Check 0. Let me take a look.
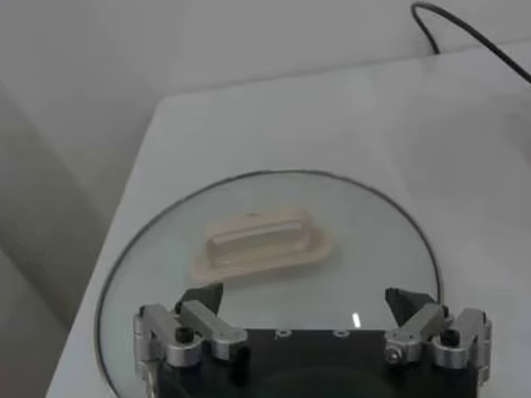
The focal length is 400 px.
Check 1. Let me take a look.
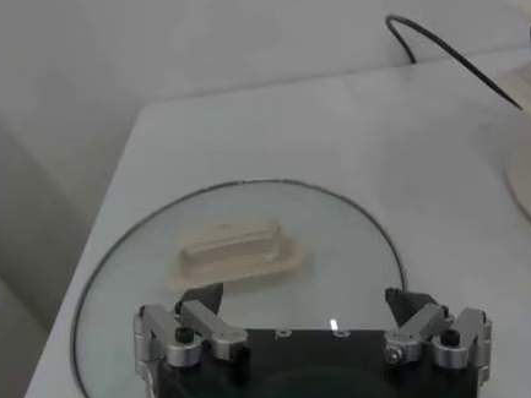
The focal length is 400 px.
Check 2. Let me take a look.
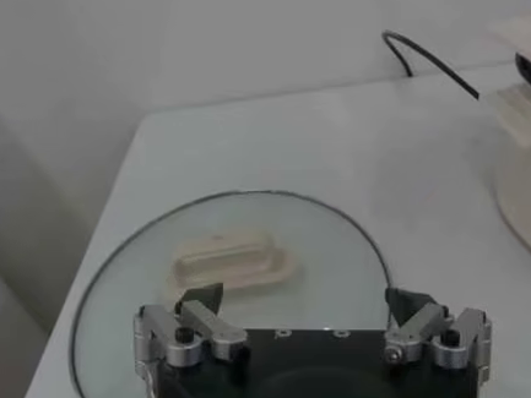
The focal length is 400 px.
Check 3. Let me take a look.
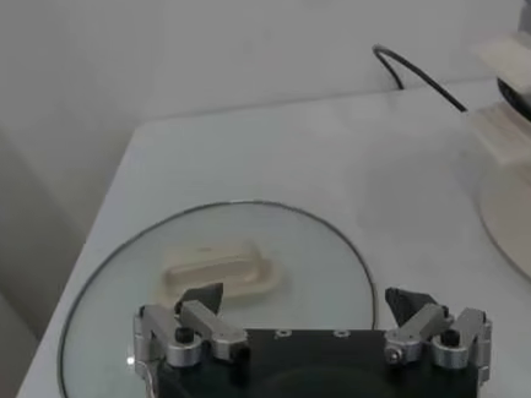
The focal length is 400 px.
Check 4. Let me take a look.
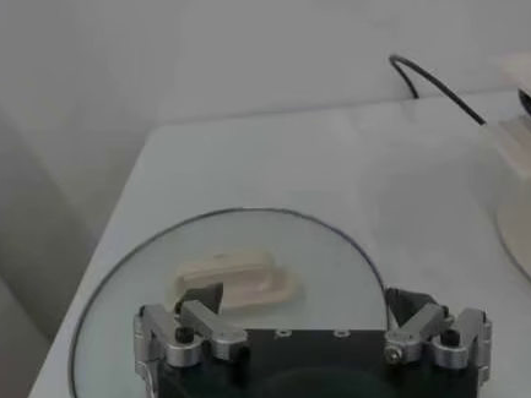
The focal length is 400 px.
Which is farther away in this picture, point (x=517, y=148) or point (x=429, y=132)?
point (x=429, y=132)
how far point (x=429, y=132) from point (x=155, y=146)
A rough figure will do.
0.40 m
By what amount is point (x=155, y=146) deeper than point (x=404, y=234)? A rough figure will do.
0.20 m
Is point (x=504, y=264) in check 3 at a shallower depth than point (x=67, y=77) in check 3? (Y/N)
Y
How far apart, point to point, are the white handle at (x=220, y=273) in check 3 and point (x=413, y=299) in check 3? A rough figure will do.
0.18 m
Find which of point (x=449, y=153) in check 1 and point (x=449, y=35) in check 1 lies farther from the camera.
point (x=449, y=35) in check 1
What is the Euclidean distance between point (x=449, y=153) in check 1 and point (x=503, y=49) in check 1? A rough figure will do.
0.34 m
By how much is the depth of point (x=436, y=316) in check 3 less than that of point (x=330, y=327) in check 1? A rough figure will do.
0.12 m
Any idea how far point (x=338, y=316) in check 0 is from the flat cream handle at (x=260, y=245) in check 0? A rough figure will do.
0.08 m
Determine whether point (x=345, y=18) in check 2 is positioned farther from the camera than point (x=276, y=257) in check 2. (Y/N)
Y
